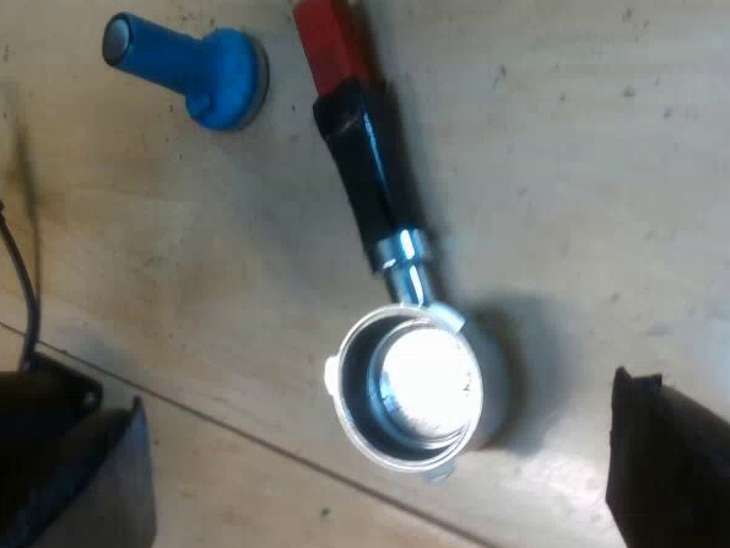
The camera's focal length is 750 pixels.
Say the depth of the dark handle seen at column 372, row 170.
Answer: I'd say 302 mm.
By how much does the camera's distance to point column 247, row 251 exceed its distance to point column 566, row 22?
Answer: 93 mm farther.
Less than 760 mm between the lens and the blue tamper seen at column 206, row 65?
Answer: yes
need distance the dark handle seen at column 372, row 170 to the blue tamper seen at column 206, row 65
Answer: It's about 115 mm.
Could you check which is nearer to the camera, point column 704, row 166 or point column 184, row 151?
Answer: Pretty sure it's point column 704, row 166.
Check whether the distance from the camera to point column 209, row 365 exceeds 200 mm.
Answer: yes
Find the distance between point column 703, row 370 and the camera.
Answer: 239 mm, roughly.
